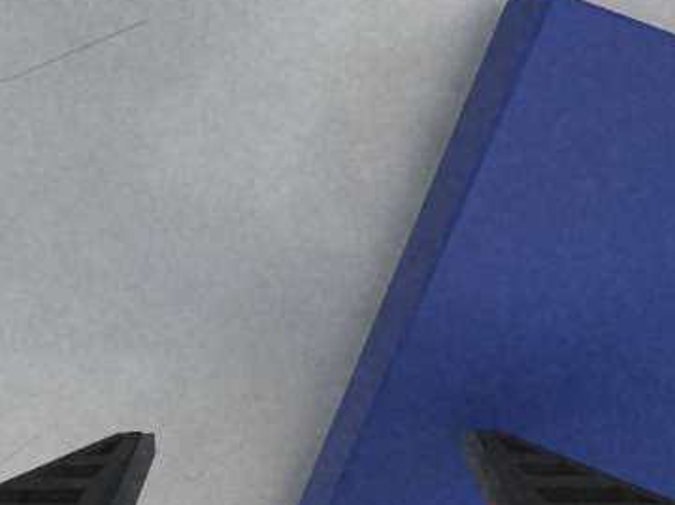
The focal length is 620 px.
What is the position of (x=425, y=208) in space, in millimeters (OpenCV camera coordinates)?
(16, -8, 115)

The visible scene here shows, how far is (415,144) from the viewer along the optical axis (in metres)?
0.115

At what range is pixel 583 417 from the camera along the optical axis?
0.357ft

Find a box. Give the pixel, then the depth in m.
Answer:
(553, 315), 0.103 m

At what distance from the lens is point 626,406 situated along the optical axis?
0.109m

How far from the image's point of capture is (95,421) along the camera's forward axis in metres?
0.129

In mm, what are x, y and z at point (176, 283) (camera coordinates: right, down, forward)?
(-32, 6, 121)

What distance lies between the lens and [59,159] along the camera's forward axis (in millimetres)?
113

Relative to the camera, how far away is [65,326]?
12.3 cm

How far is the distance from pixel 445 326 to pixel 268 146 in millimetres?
45

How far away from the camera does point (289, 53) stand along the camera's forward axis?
109 mm

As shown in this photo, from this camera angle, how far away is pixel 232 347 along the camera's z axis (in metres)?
0.126
